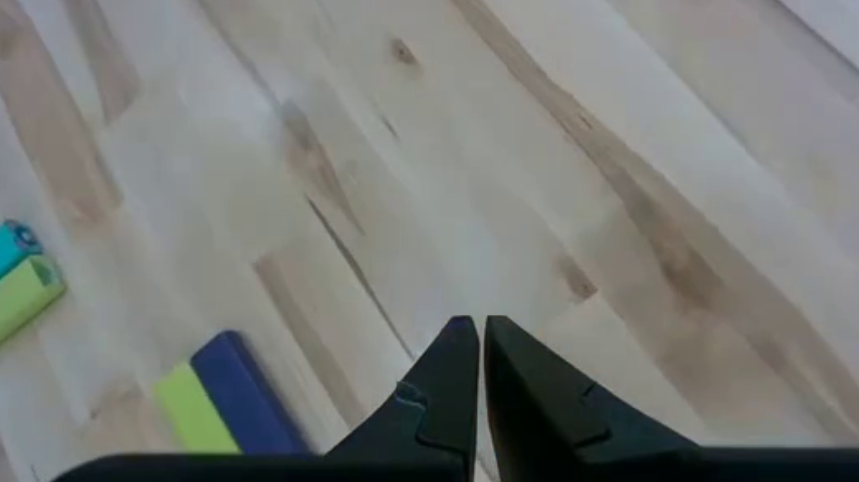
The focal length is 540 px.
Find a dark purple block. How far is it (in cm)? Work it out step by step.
Location: (266, 434)
Edge pixels: (223, 418), (269, 389)
Apparent span = sqrt((269 - 223)**2 + (418 - 389)**2) = 54 px
Actual span ~ 2.6 cm
Distance = focal length * actual span / apparent span = 540 * 2.6 / 54 = 26.0 cm
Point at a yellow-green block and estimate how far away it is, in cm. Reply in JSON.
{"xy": [28, 288], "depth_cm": 29.3}
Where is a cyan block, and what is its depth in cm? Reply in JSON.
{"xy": [9, 245], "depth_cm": 30.0}
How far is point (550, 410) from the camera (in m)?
0.068
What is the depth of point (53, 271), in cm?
30.4
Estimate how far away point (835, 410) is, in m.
0.211
